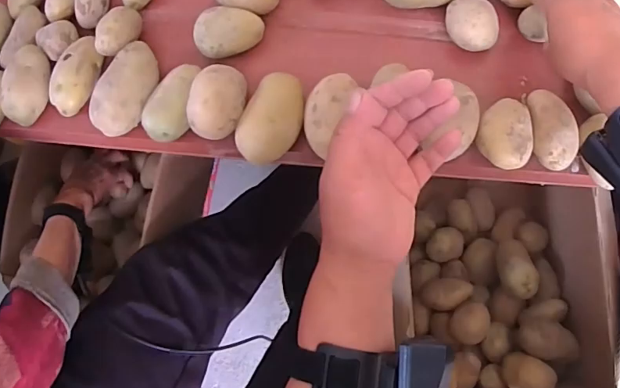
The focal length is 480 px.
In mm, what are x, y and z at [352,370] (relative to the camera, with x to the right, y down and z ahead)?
(21, 108, 284)

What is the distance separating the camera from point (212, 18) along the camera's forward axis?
0.464 m

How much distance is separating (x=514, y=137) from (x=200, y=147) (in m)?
0.310

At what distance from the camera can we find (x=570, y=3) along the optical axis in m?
0.359

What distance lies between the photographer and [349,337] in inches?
11.59

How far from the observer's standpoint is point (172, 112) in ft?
1.485

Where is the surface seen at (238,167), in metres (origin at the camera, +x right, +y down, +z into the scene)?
(-0.149, -0.051, 0.981)

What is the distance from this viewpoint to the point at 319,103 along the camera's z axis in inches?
16.99

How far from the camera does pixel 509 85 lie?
472mm

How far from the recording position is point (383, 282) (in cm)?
31.5

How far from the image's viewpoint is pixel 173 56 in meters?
0.505

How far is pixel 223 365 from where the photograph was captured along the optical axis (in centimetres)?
82.3

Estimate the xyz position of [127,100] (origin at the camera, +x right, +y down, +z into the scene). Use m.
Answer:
(-0.187, -0.085, 0.447)
